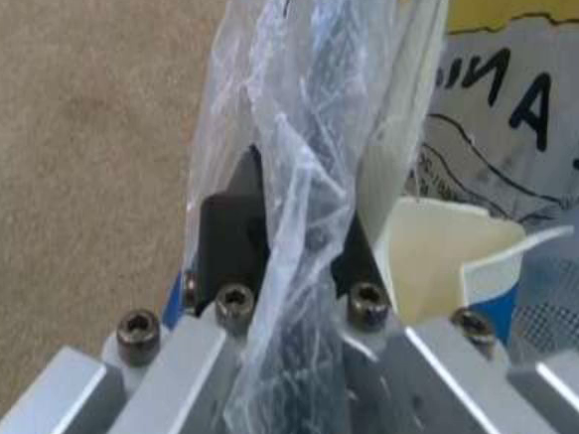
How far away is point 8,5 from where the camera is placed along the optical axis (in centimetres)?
47.4

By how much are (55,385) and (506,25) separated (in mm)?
184

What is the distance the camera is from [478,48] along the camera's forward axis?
20.1cm

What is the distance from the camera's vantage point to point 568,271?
22.7 cm

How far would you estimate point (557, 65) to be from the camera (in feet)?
0.64

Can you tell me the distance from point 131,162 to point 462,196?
310mm

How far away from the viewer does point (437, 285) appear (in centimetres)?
21.7

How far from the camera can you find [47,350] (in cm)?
37.3

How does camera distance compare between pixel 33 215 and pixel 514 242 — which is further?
pixel 33 215

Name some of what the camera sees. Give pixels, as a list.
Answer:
- clear bag (316, 76)

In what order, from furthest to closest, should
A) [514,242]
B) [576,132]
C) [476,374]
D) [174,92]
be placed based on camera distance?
1. [174,92]
2. [514,242]
3. [576,132]
4. [476,374]

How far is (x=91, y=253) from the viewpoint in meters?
0.41

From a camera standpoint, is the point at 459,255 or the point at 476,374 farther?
the point at 459,255

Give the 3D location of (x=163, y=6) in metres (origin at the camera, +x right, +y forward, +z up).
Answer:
(-0.140, 0.522, 0.177)

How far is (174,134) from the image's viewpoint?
468 mm

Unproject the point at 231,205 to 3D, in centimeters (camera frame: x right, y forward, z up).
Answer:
(-1.5, 12.1, 0.2)

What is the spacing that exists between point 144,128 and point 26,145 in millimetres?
111
